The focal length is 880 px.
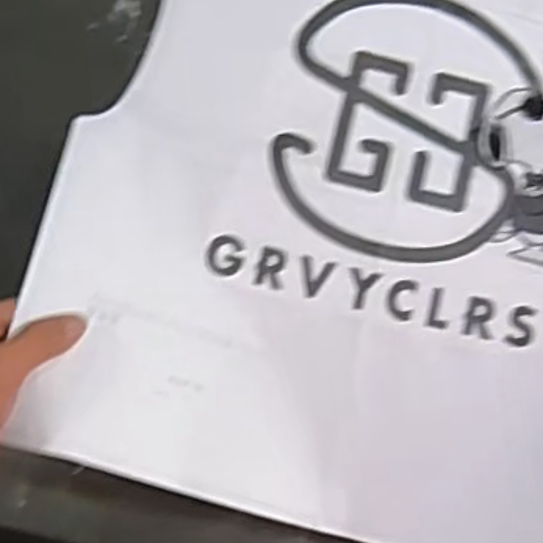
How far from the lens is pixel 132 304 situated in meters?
0.555

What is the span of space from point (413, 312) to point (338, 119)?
0.460ft

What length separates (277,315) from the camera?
1.920 feet

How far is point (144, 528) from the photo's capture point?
0.585 metres

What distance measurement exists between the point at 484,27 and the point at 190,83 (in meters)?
0.205

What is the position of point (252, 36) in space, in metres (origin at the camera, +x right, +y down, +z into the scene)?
(-0.012, -0.158, 0.608)

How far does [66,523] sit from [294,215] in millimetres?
256

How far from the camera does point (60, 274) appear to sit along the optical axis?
53.8 cm

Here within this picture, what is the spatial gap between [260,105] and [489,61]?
16.0cm

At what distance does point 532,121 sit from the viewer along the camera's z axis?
0.604 m

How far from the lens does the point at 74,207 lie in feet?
1.826

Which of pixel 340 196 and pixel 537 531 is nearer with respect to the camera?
pixel 537 531

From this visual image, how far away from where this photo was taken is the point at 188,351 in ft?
1.845

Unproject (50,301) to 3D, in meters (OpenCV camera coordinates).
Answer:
(-0.131, 0.018, 0.529)

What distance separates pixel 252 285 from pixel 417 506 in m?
0.179

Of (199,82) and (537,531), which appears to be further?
(199,82)

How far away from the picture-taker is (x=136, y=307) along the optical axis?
0.556 metres

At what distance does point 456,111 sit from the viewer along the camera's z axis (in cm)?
60.6

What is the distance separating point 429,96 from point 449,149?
4.0 cm

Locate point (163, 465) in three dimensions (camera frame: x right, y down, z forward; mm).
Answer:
(-66, 119, 536)
